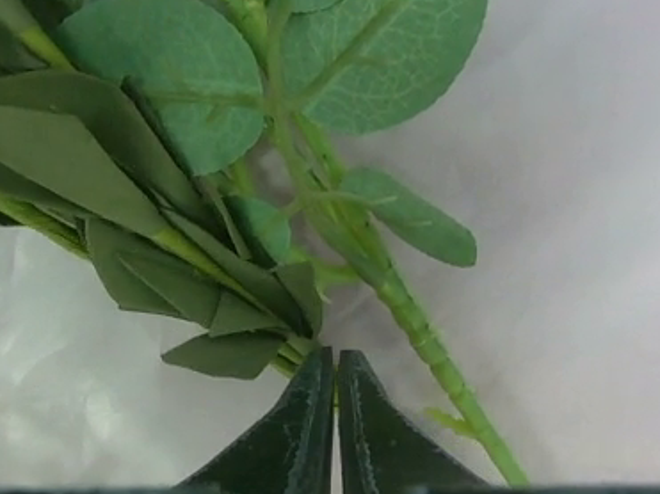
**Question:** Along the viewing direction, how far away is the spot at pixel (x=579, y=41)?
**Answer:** I'd estimate 14.8 centimetres.

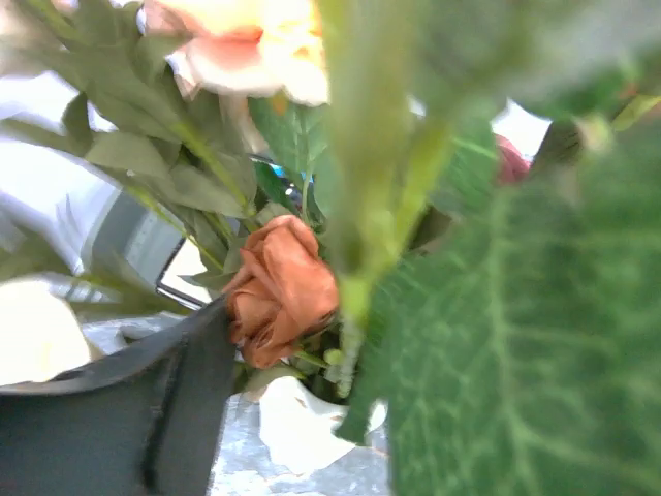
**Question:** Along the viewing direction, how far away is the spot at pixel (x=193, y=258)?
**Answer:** I'd estimate 42.9 centimetres.

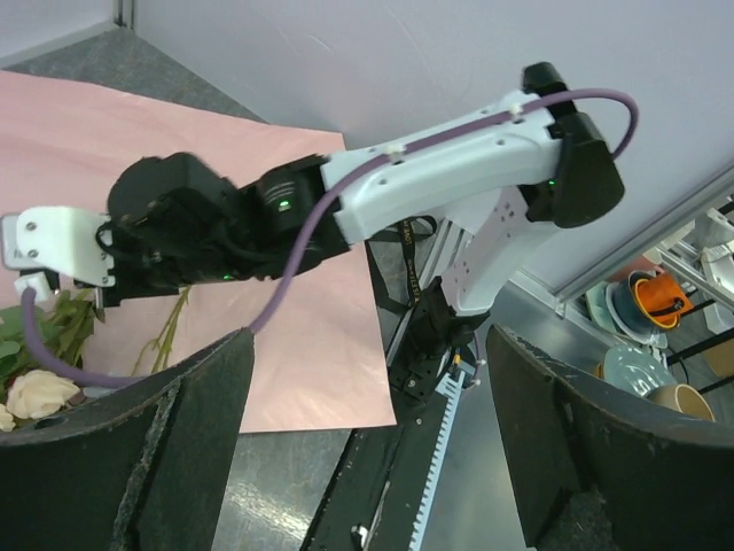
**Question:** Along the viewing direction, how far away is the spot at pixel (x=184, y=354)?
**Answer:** I'd estimate 53.9 centimetres.

